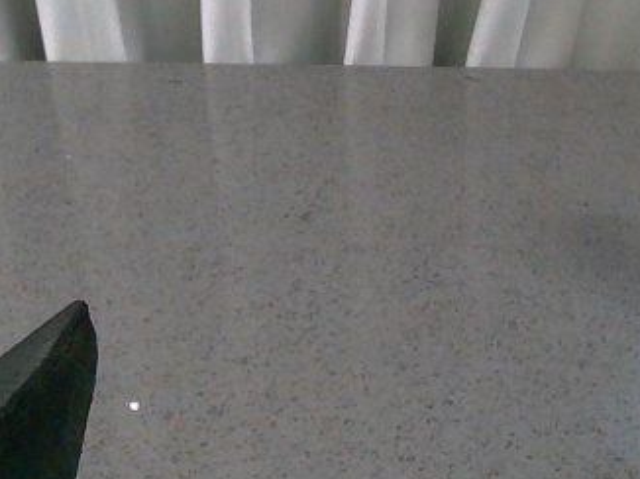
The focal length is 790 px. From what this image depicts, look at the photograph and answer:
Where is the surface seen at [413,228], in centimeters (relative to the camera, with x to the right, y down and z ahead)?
(6.4, -0.8, 53.6)

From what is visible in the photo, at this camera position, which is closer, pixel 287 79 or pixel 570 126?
pixel 570 126

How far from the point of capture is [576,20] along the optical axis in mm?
705

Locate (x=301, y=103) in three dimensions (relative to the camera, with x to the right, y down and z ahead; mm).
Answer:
(-16, -120, 680)

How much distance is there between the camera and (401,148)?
0.620 m

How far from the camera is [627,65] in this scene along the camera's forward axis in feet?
2.467

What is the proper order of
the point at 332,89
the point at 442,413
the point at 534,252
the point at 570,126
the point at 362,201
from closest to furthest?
the point at 442,413
the point at 534,252
the point at 362,201
the point at 570,126
the point at 332,89

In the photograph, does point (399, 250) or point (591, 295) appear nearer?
point (591, 295)

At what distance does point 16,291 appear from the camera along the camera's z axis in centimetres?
48.2

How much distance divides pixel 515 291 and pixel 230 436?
197 mm

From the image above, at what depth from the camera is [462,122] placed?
658mm

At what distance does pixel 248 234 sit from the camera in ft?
1.733

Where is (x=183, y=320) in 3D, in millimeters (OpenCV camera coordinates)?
(-79, 46, 462)

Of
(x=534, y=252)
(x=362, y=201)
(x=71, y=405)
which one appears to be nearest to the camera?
(x=71, y=405)

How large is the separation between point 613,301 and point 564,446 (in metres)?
0.122

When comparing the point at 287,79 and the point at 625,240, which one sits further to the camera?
the point at 287,79

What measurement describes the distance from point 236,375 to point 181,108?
313 millimetres

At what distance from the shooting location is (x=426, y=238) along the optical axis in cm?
52.6

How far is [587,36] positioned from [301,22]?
10.80 inches

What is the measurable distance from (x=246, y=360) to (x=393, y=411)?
86 mm

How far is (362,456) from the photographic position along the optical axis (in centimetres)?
38.9

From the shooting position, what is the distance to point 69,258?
50.8cm

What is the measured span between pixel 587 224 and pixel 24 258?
377 millimetres
